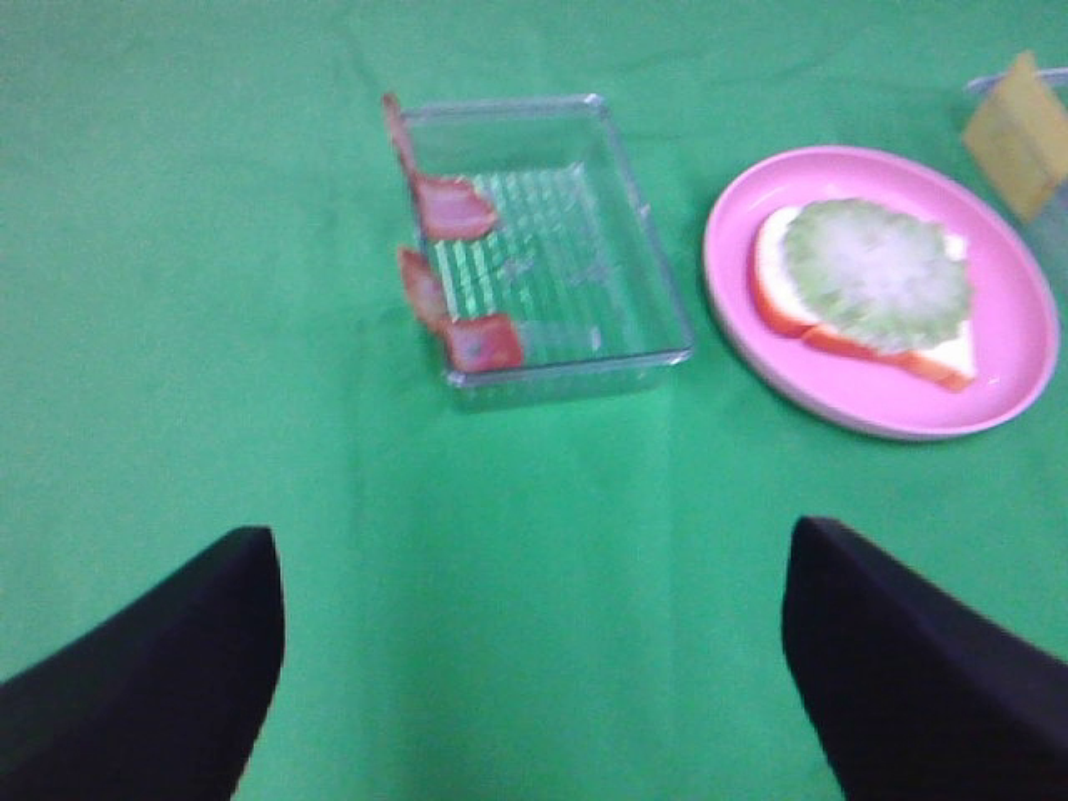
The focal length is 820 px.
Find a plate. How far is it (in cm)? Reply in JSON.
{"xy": [873, 399], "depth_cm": 47.8}
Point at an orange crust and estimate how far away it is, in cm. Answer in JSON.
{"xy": [821, 337], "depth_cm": 48.2}
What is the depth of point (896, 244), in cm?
50.7
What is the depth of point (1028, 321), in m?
0.498
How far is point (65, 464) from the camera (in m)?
0.406
